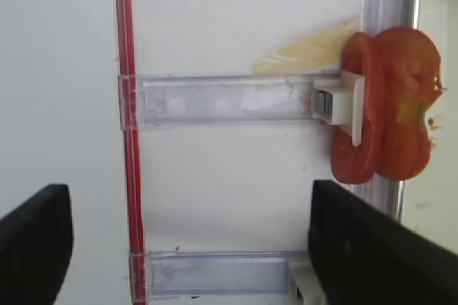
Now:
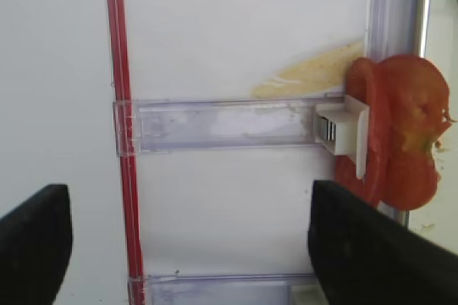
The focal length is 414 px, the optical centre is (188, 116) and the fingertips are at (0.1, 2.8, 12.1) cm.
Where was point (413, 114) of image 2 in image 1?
[406, 84]
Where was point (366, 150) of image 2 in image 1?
[361, 120]
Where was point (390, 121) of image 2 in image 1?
[385, 93]
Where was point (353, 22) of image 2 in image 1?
[349, 1]
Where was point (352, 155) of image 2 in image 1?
[348, 126]
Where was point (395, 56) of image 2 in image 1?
[390, 28]
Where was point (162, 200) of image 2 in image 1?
[164, 174]
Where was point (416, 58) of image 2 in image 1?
[410, 30]
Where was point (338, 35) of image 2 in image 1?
[335, 12]
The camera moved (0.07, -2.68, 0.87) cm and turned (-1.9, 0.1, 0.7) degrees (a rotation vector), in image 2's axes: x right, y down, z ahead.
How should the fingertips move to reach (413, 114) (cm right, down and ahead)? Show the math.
Match in image 1: (406, 84)
Lens distortion: small
With the camera's turn undone = (406, 84) rotated by (1.9, -0.1, -0.7) degrees = (405, 68)
Parallax in y = 68 - 114 = -46 px
Pixels from centre = 68 - 116 = -48 px
Depth = (focal length * move down - pixels from centre * move ahead) / parallax = (414 * (-2.68) - (-48) * 0.87) / (-46) = (-1109.52 - (-41.76)) / (-46) = -1067.76 / (-46) = 23.2 cm
Right of the camera ≈ 12.4 cm
Down from the camera ≈ -0.1 cm
Offset = (right, down, depth) - fingertips = (12.4, -0.1, 23.2) - (0.1, 2.8, 12.1) = (12.3, -2.9, 11.1) cm
Would closing now pinch that exact spot? no
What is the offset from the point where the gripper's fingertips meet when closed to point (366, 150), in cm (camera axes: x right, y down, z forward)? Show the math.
Match in image 1: (361, 120)
Lens distortion: small
With the camera's turn undone = (361, 120) rotated by (1.9, -0.1, -0.7) degrees = (360, 104)
Parallax in y = 104 - 150 = -46 px
Pixels from centre = 104 - 116 = -12 px
Depth = (focal length * move down - pixels from centre * move ahead) / parallax = (414 * (-2.68) - (-12) * 0.87) / (-46) = (-1109.52 - (-10.44)) / (-46) = -1099.08 / (-46) = 23.9 cm
Right of the camera = (x - centre x) * depth / focal length = (366 - 188) * 23.9 / 414 = 10.3 cm
Down from the camera = (y - centre y) * depth / focal length = (150 - 116) * 23.9 / 414 = 2.0 cm
Offset = (right, down, depth) - fingertips = (10.3, 2.0, 23.9) - (0.1, 2.8, 12.1) = (10.2, -0.8, 11.8) cm
Would closing now pinch that exact spot? no
